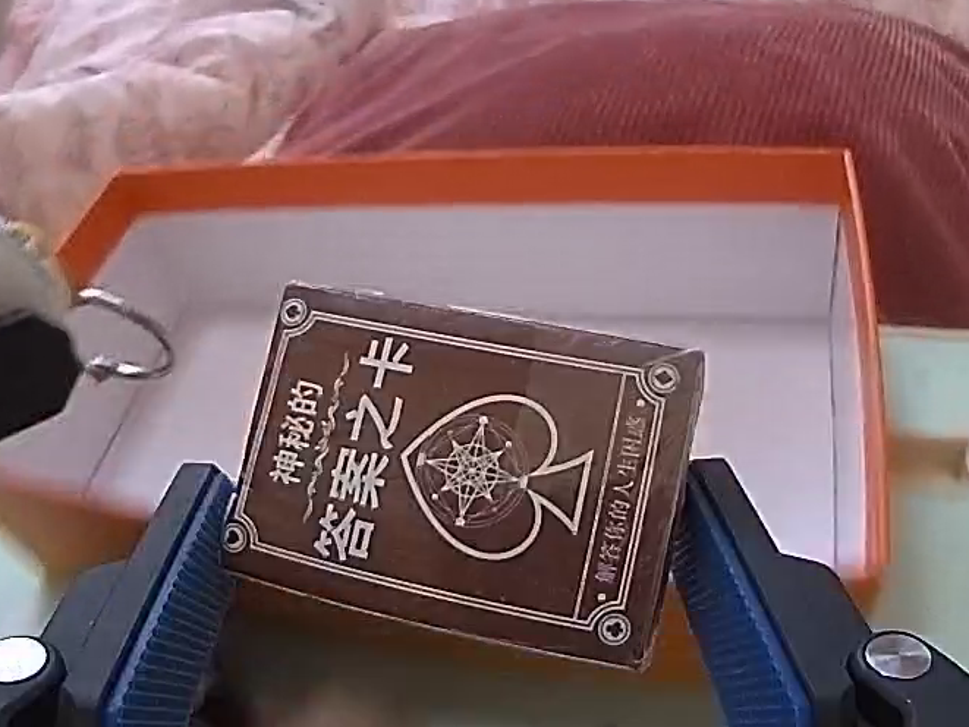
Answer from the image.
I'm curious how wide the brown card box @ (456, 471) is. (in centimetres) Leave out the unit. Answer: 3.9
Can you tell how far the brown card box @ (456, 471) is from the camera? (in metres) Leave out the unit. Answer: 0.106
